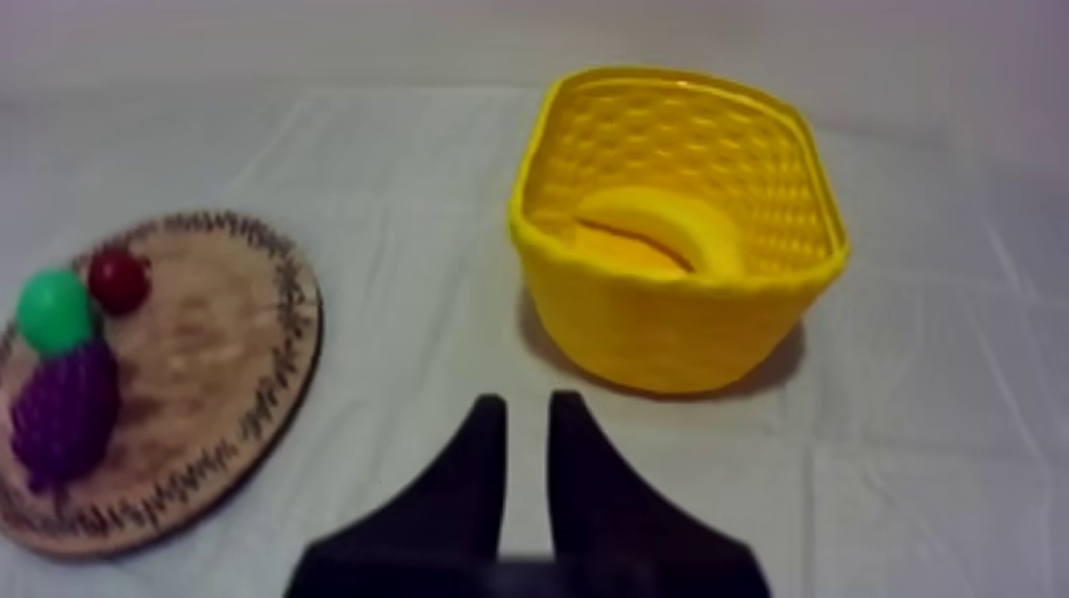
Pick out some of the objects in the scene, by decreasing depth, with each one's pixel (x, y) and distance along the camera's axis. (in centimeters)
yellow banana: [695, 231]; 45.5 cm
yellow basket: [743, 150]; 43.9 cm
red toy cherry: [118, 280]; 36.8 cm
round wooden board: [221, 350]; 36.4 cm
green ball: [54, 315]; 32.4 cm
purple toy grapes: [64, 417]; 27.5 cm

